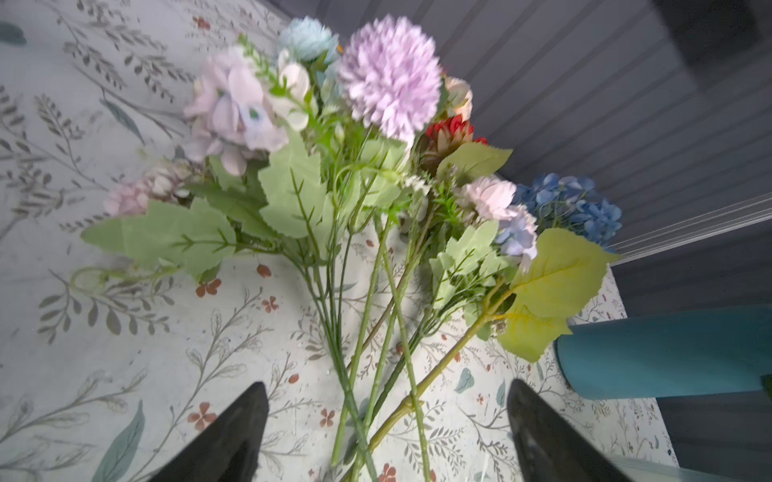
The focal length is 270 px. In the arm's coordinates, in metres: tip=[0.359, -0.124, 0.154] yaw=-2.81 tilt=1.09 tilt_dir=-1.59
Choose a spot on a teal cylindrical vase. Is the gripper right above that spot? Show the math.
Teal cylindrical vase: at (701, 352)
Spot straight below the gripper: (278, 404)
Gap right in the picture ~ 0.399 m
Gap up in the picture ~ 0.043 m
Picture right, in the arm's axes = (cos(yaw), sin(yaw)) = (cos(-2.81), sin(-2.81)) = (-0.946, -0.326)
Picture up, in the arm's axes = (-sin(yaw), cos(yaw)) = (0.326, -0.946)
Move = gap right * picture right + gap up * picture up = 0.399 * (-0.946, -0.326) + 0.043 * (0.326, -0.946) = (-0.363, -0.171) m
Goal = tip + move = (0.359, -0.124) + (-0.363, -0.171) = (-0.004, -0.295) m
Distance to move = sqrt((-0.363)**2 + (-0.171)**2) = 0.401 m
Lined up (within 0.02 m)? 0.401 >= 0.02, so no
